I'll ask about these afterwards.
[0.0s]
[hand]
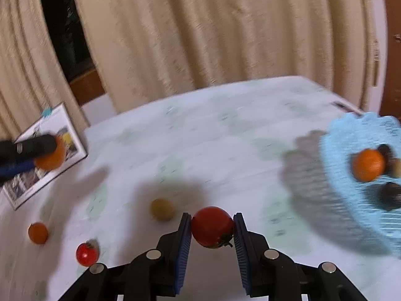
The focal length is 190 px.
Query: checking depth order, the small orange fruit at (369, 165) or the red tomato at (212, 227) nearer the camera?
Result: the red tomato
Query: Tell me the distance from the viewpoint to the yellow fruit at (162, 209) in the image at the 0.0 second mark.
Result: 19.6 centimeters
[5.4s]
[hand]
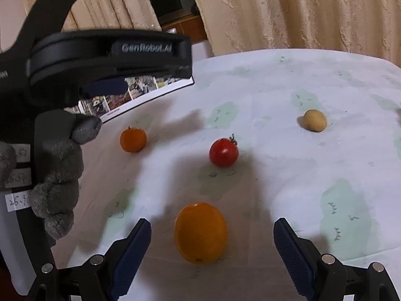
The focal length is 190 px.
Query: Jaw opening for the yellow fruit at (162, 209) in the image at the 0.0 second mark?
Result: 2.9 centimeters
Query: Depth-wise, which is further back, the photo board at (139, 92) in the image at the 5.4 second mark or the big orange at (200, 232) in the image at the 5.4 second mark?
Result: the photo board
